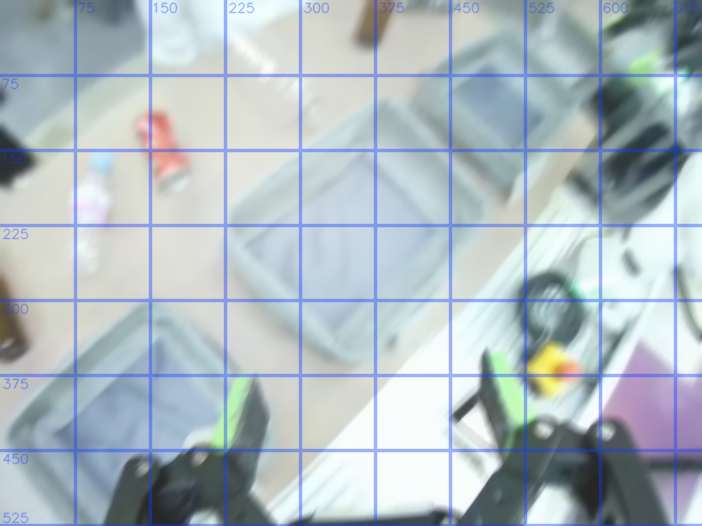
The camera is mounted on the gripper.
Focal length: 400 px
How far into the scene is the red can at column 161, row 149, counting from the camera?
roughly 48.6 cm
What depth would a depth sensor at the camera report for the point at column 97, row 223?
roughly 47.2 cm
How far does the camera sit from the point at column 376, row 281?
roughly 53.3 cm
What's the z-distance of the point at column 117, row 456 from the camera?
roughly 39.5 cm
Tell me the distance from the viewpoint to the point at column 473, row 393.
roughly 64.4 cm
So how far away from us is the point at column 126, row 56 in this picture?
roughly 144.2 cm
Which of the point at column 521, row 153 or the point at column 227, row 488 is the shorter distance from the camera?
the point at column 227, row 488
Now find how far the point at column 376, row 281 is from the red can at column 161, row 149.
roughly 34.8 cm
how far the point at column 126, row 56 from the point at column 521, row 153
roughly 173.9 cm
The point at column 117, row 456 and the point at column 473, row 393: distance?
roughly 55.9 cm
